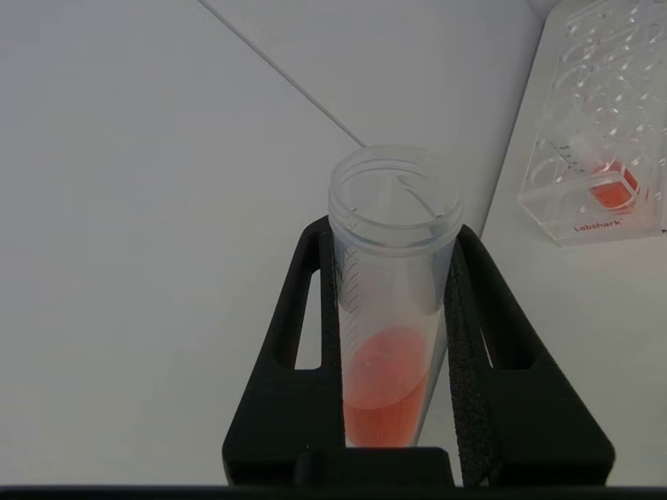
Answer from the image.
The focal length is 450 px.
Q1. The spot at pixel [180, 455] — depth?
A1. about 30.3 cm

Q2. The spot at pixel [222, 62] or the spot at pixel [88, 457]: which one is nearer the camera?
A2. the spot at pixel [88, 457]

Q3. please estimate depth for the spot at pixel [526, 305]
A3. about 39.0 cm

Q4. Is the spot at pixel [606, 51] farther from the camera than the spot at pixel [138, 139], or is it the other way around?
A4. the spot at pixel [606, 51]

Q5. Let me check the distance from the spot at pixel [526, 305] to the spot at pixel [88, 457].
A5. about 34.6 cm

